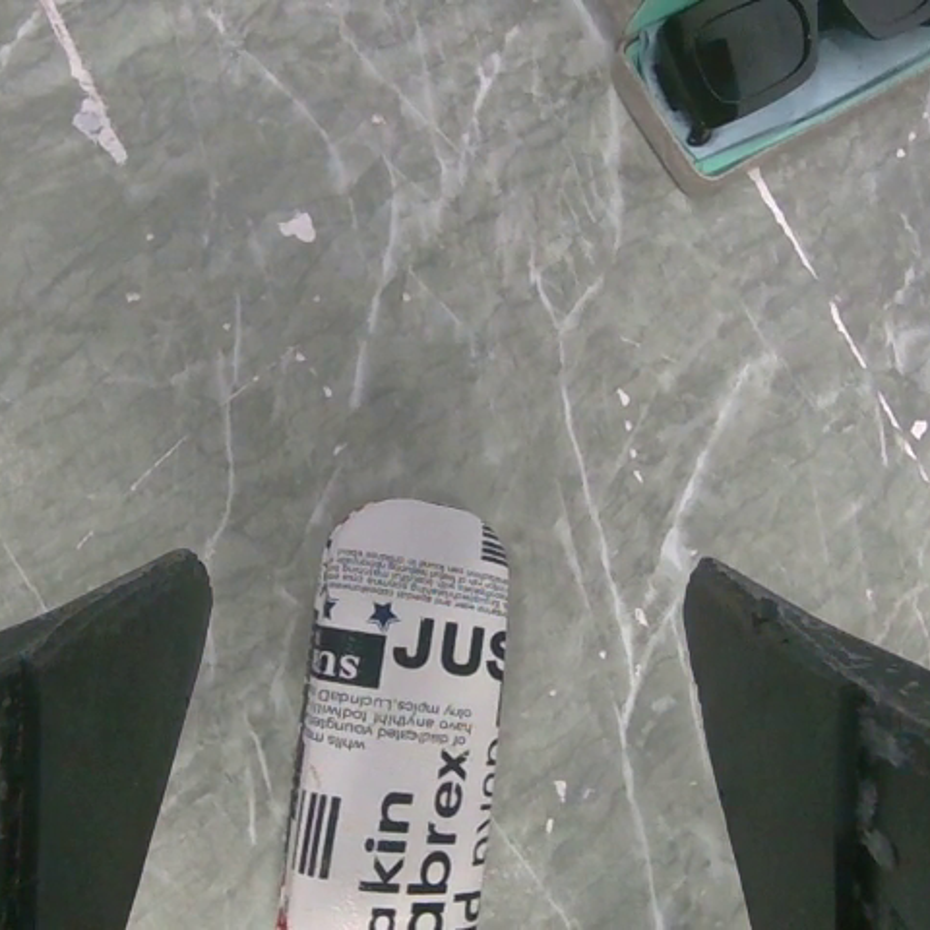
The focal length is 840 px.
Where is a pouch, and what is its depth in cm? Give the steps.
Pixel: (403, 717)
Edge pixels: (303, 709), (496, 731)
Size in the image = √((496 - 303)² + (731 - 709)²) = 194 px
Real size ≈ 6.0 cm
Depth = focal length × real size / size in the image = 840 × 6.0 / 194 = 26.0 cm
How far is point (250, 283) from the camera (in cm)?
30.0
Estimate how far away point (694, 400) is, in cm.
32.6
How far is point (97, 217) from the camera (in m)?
0.293
